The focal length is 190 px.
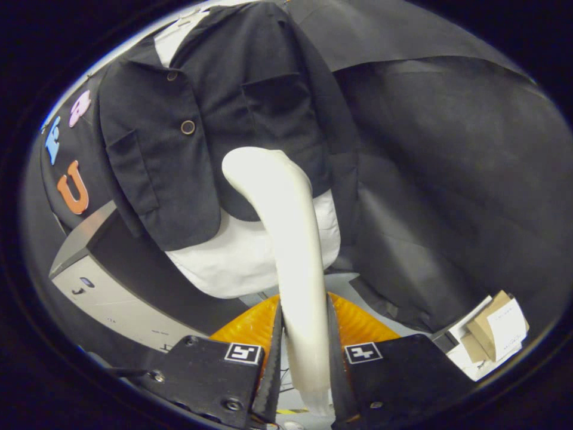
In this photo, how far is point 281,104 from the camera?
209 mm

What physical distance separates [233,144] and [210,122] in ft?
0.150

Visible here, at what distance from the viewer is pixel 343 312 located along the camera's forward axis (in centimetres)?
10.1

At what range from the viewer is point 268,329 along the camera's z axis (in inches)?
3.46

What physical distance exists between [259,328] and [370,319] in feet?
0.210

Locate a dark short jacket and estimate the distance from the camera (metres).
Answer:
(237, 113), 0.200 metres

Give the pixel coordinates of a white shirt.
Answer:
(231, 263)

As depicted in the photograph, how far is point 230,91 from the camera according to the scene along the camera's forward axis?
0.592ft

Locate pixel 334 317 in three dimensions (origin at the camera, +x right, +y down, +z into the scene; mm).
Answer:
(26, 68, 94)

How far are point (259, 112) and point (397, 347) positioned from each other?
0.274 m

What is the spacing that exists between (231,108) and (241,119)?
0.073ft

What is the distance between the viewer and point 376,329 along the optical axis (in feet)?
0.253

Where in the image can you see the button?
(187, 127)

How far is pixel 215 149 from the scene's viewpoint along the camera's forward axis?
21.3 centimetres

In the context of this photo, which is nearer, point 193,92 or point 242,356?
point 242,356

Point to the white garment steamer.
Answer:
(295, 239)

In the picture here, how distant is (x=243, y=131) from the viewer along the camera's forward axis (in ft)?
0.705

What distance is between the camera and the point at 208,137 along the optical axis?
205mm

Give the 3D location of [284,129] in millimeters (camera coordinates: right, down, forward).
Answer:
(-5, -126, 224)
